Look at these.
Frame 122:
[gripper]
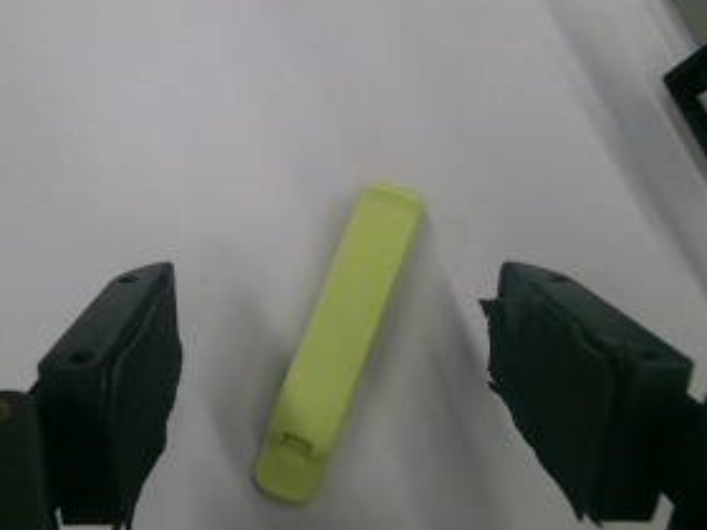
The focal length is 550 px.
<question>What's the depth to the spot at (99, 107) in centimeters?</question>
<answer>12.6 cm</answer>
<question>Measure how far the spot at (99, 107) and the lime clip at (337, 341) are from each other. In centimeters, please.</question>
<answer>8.1 cm</answer>
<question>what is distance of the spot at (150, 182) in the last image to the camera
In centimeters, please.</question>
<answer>12.3 cm</answer>
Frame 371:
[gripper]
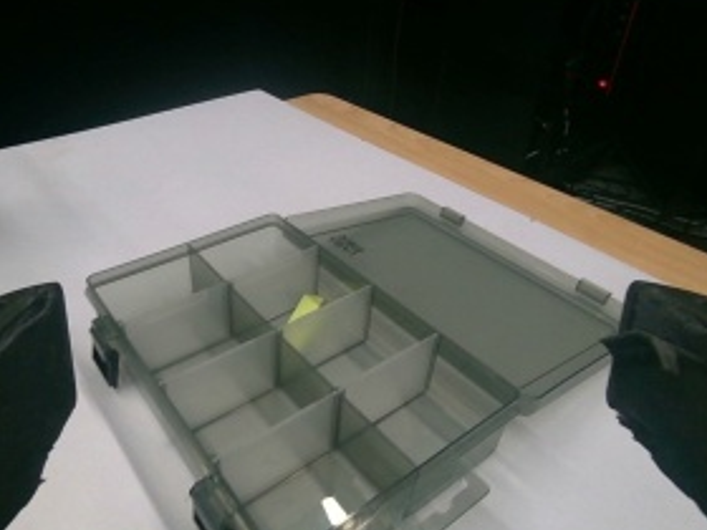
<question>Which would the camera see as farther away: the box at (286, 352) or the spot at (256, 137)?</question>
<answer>the spot at (256, 137)</answer>
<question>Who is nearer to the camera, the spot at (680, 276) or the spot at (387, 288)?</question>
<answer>the spot at (387, 288)</answer>
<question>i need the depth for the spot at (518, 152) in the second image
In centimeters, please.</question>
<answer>169.3 cm</answer>
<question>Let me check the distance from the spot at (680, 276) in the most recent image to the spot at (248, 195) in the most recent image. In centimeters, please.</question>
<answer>33.9 cm</answer>
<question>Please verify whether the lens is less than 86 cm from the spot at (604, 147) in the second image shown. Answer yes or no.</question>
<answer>no</answer>
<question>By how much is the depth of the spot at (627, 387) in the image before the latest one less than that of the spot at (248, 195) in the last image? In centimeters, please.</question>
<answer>39.9 cm</answer>
